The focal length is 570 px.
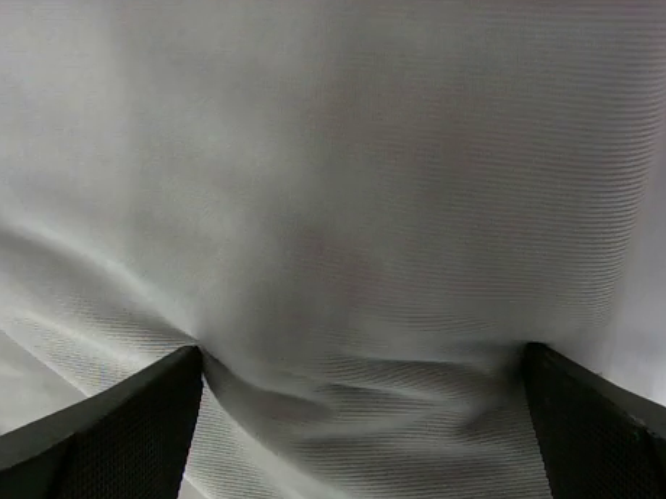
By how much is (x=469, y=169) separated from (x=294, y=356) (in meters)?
0.06

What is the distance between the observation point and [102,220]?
6.19 inches

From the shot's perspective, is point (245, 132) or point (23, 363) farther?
point (23, 363)

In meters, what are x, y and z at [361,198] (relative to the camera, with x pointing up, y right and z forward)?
(0.012, 0.007, 0.134)

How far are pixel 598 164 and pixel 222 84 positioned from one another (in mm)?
88

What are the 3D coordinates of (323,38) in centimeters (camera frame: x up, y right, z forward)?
(4.7, -0.2, 12.8)

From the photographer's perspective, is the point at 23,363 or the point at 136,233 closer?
the point at 136,233

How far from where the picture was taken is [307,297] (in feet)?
0.46

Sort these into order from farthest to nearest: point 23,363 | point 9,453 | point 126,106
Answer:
1. point 23,363
2. point 126,106
3. point 9,453

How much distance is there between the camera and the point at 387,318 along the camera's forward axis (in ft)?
0.45

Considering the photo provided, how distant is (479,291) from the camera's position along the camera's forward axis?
0.13m

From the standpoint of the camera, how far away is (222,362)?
154mm

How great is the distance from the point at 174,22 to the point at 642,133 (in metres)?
0.11

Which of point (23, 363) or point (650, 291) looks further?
point (23, 363)

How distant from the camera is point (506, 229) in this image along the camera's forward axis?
0.423 ft

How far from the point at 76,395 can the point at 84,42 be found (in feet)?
0.37

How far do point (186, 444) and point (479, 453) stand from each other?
7.4 cm

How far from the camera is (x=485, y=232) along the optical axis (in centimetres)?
13.0

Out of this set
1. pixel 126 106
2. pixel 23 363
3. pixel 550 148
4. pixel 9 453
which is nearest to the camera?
pixel 9 453

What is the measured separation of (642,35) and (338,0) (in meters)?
0.06

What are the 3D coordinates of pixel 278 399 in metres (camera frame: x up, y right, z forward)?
(-0.041, -0.014, 0.152)

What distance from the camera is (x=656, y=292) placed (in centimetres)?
13.9

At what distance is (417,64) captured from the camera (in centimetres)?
12.4
